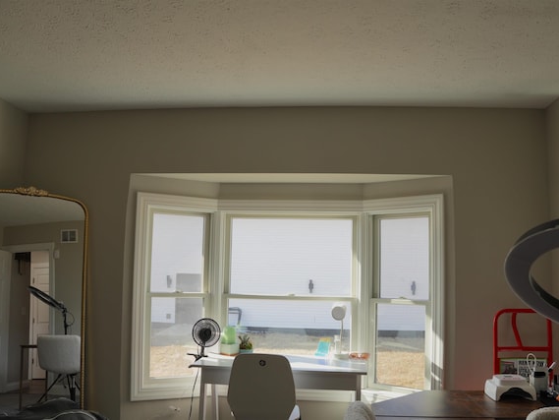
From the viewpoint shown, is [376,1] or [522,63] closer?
[376,1]

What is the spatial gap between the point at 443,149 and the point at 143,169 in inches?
89.9

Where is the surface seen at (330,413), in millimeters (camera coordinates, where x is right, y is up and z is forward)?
(400, -1592, 5423)

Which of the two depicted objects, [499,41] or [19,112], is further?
[19,112]

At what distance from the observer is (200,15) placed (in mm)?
3530

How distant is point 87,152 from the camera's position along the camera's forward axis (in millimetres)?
5479

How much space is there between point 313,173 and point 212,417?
2073 mm

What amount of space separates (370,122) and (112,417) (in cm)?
295

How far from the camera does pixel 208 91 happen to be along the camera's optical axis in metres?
4.90

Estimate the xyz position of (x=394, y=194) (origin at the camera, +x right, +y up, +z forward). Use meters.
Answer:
(0.91, 0.12, 5.46)

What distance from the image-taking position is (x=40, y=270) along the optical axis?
5.11 metres

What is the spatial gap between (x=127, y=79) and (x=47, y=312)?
5.98 ft

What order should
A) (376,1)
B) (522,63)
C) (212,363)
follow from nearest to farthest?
(376,1) < (522,63) < (212,363)

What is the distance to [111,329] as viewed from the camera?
529cm

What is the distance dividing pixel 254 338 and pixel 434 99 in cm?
242

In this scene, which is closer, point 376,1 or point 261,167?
point 376,1

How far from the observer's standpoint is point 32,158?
558cm

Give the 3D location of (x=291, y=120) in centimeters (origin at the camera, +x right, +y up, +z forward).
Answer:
(9, 68, 527)

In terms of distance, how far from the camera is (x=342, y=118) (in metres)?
5.23

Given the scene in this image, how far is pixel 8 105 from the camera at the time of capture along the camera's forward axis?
535 centimetres

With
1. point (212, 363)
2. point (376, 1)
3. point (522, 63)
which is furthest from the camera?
point (212, 363)

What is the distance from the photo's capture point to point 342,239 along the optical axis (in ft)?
18.9

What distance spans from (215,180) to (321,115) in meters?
1.02
